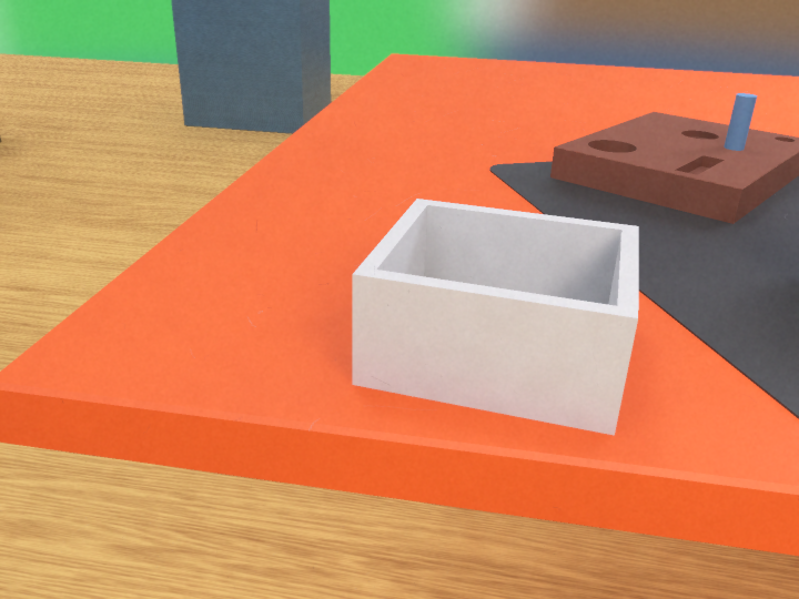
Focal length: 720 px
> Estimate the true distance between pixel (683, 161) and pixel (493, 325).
297 millimetres
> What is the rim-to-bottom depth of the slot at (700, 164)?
7 millimetres
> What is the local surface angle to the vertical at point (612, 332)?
0 deg
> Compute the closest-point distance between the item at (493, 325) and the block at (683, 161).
164 millimetres
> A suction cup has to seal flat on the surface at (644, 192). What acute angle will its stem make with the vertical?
90 deg
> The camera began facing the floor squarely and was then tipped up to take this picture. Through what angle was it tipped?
63 deg
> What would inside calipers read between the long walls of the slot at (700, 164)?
14 millimetres
